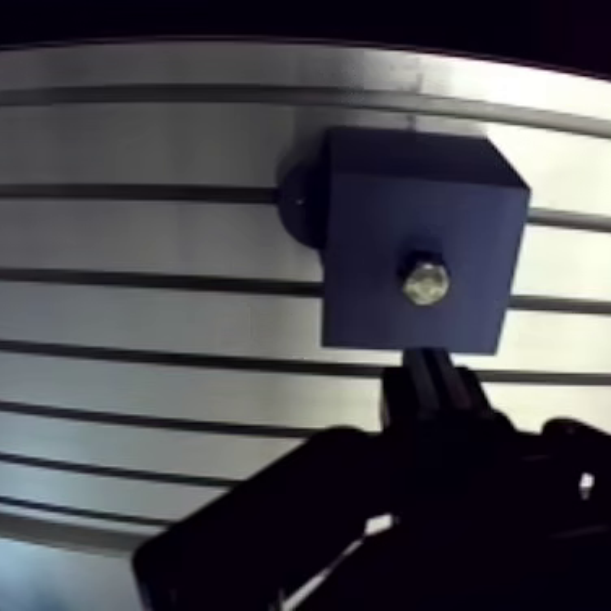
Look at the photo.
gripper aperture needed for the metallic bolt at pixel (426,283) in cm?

approximately 1.7 cm

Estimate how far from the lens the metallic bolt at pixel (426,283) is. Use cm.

approximately 22.8 cm

